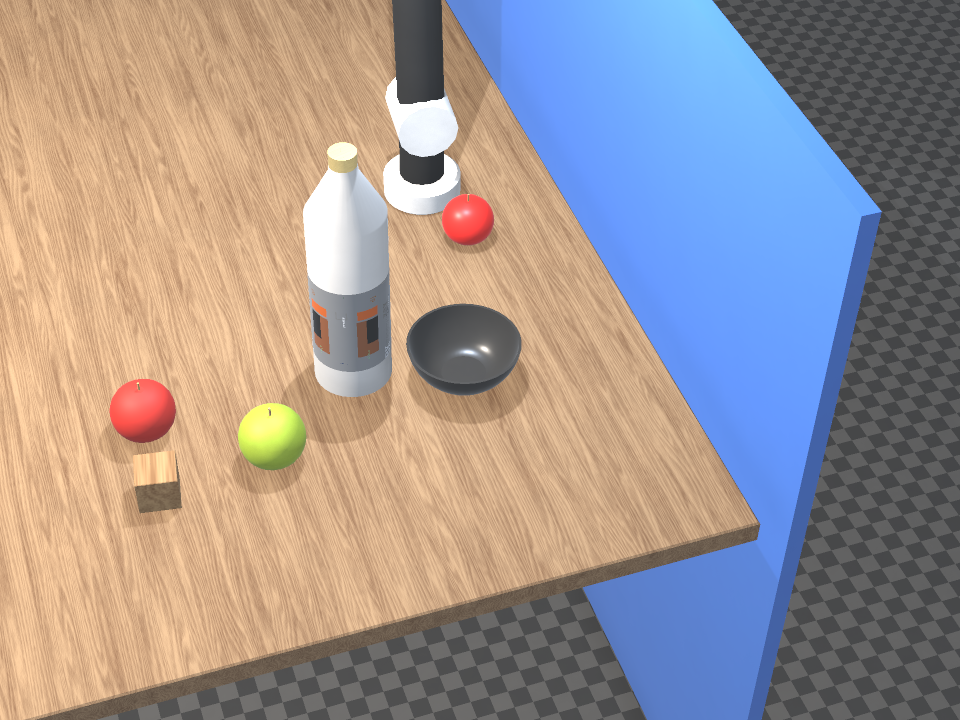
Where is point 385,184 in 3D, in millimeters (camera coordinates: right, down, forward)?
(-119, -221, 2125)

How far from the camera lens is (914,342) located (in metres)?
2.992

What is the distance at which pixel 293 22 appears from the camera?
2425 millimetres

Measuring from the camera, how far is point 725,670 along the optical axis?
206.8 cm

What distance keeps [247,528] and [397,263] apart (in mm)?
442

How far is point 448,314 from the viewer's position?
193.5cm

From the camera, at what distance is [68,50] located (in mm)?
2367

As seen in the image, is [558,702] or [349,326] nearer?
[349,326]

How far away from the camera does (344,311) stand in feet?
5.913

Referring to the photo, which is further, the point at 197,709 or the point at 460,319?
the point at 197,709

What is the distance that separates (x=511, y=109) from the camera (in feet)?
7.857

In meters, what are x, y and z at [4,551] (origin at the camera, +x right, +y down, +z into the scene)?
(-0.487, 0.196, 1.730)

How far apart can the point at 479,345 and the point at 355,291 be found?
0.213 m

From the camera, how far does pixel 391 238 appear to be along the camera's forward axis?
2090 millimetres

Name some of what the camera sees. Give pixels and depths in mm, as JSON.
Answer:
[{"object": "bottle", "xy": [348, 278], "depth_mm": 1770}, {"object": "cube", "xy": [157, 481], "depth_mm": 1743}]

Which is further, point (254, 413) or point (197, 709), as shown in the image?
point (197, 709)

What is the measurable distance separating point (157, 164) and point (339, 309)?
51.0cm

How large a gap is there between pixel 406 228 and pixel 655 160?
35.2 centimetres
